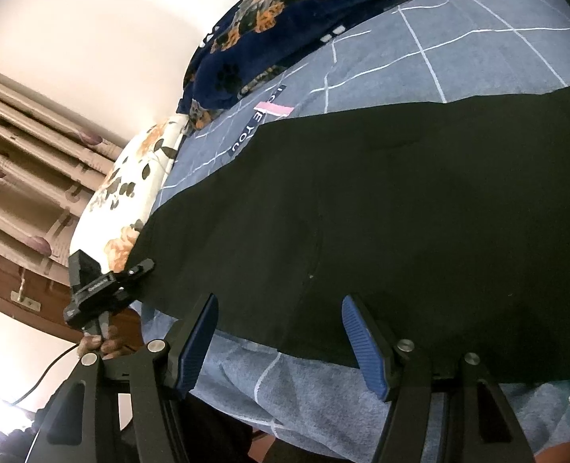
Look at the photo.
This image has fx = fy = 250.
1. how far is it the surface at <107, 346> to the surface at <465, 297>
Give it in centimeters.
40.7 cm.
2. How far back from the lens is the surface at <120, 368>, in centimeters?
6.2 cm.
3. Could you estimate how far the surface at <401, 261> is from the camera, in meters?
0.122 m.
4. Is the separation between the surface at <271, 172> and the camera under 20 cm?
No.
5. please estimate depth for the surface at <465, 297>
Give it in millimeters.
92 mm.
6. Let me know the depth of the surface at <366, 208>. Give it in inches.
5.9 in.
